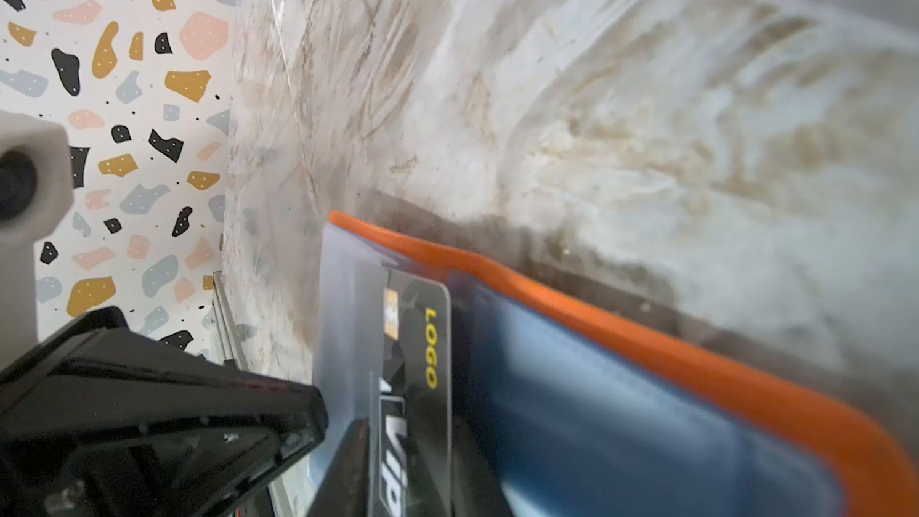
**gap between jaw tips and the black Vip credit card? Reply in plain English.**
Approximately 2.9 centimeters.

